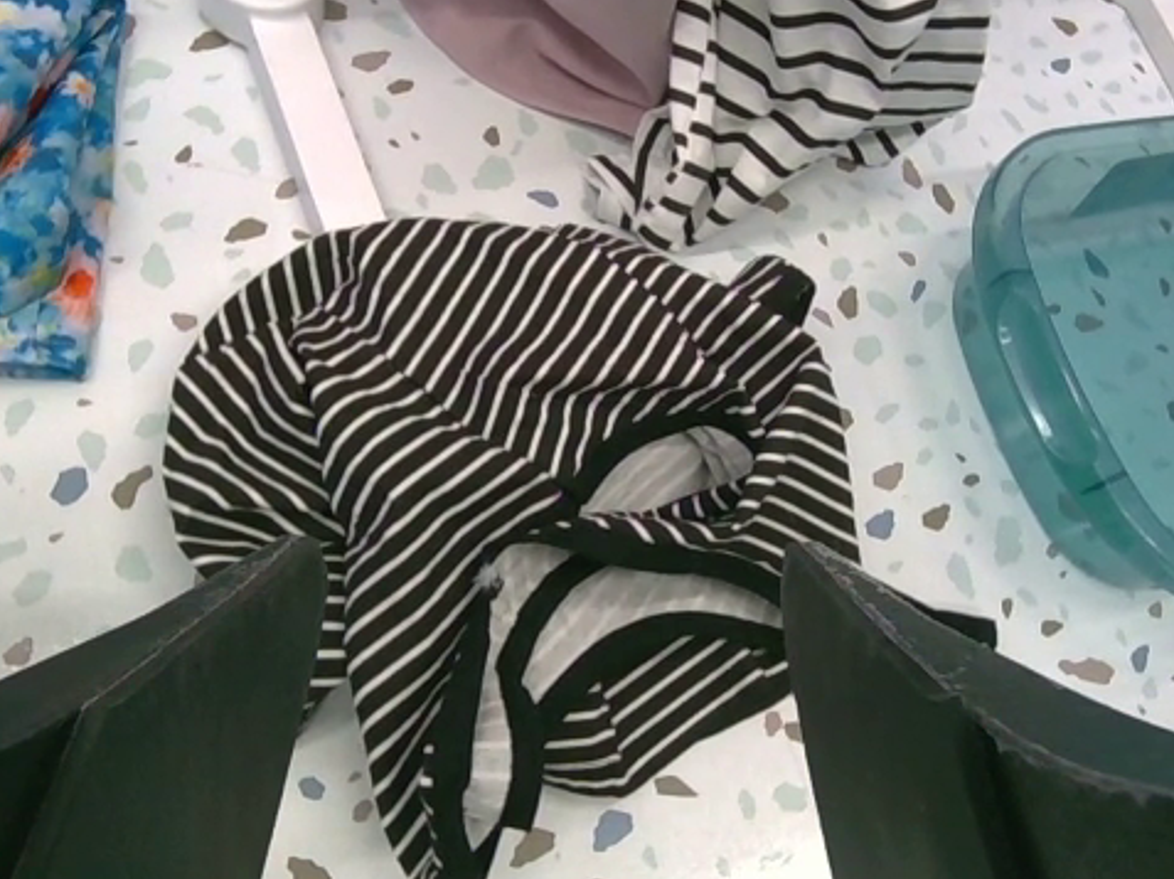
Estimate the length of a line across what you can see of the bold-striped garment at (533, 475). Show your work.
True span ≈ 24.3 cm
Endpoints: (378, 224), (695, 737)
Apparent span = √((695 − 378)² + (737 − 224)²) = 603 px
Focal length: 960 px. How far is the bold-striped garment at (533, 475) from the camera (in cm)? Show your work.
Depth = focal length × true span ÷ apparent span = 960 × 24.3 ÷ 603 = 38.7 cm
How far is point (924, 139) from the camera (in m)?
0.571
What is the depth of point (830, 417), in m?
0.383
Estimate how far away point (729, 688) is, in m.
0.401
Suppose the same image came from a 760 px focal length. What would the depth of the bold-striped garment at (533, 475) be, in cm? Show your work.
Depth = focal length × true span ÷ apparent span = 760 × 24.3 ÷ 603 = 30.6 cm
